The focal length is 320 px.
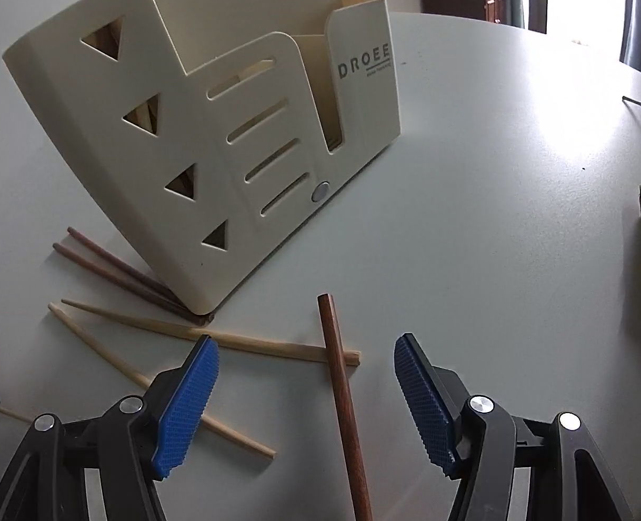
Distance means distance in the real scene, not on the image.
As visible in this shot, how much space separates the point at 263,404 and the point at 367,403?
0.052 m

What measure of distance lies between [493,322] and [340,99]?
0.158m

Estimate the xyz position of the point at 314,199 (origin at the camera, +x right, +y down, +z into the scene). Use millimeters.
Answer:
(-4, -40, 212)

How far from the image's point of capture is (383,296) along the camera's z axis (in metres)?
0.176

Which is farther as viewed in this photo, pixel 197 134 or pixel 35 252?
pixel 35 252

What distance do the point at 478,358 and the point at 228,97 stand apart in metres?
0.174

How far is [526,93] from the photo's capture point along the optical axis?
0.930ft

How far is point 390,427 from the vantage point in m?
0.133

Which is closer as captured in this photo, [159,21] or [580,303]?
[159,21]

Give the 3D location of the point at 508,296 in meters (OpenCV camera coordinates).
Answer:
(0.105, 0.020, 0.159)

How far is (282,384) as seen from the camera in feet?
0.512

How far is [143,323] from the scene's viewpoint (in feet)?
0.639

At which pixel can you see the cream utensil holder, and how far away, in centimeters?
[217,140], 13.9 centimeters

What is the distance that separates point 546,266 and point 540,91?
0.273m

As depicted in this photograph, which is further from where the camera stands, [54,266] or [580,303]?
[54,266]

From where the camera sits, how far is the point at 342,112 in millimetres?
191

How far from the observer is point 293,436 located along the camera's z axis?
138mm

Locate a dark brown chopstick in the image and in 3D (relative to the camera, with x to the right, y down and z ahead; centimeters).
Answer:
(346, 419), at (1.2, 7.2, 13.4)

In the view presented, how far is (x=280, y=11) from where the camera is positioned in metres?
0.156

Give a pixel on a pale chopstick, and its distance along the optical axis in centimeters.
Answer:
[229, 337], 17.6 centimeters
